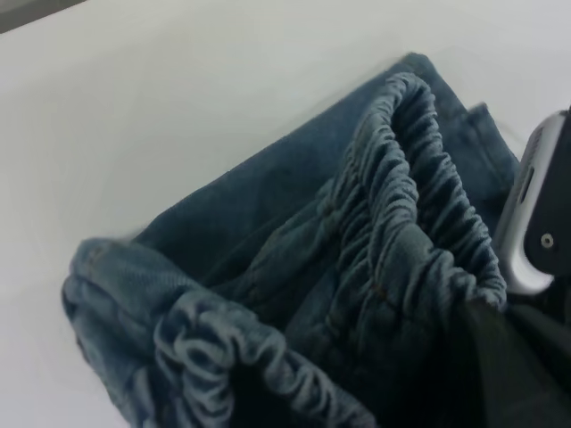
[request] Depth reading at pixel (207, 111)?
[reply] 37.1 centimeters
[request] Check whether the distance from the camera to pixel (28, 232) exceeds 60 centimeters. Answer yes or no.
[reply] no
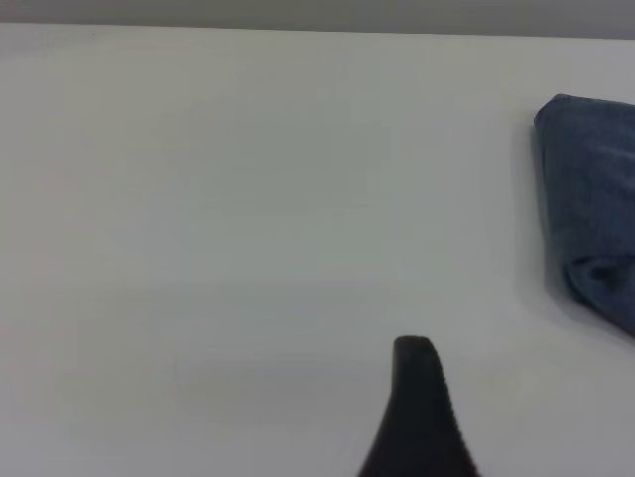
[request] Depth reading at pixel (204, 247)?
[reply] 51.5 centimeters
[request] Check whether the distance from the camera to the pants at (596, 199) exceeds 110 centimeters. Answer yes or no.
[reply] no
